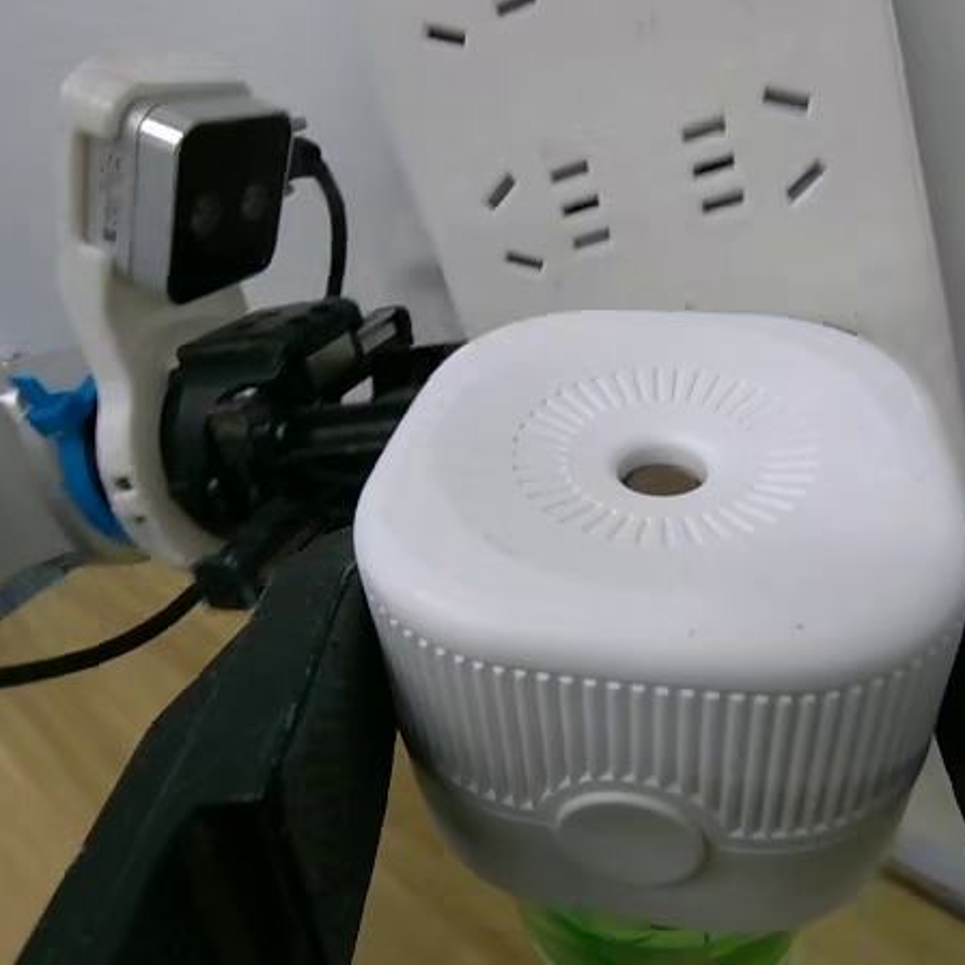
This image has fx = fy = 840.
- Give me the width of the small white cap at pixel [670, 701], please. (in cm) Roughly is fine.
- 5 centimeters
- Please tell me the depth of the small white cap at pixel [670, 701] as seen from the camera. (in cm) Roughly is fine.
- 6 centimeters
